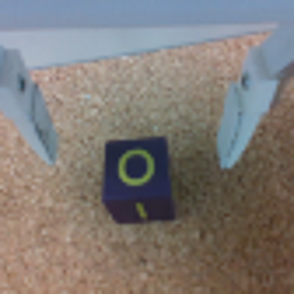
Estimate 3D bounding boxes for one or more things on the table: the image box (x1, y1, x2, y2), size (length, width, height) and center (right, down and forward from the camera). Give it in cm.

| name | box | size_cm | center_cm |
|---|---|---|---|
| dark purple cube | [102, 136, 175, 224] | [3.6, 3.5, 3.5] | [-0.3, 2.0, 20.4] |

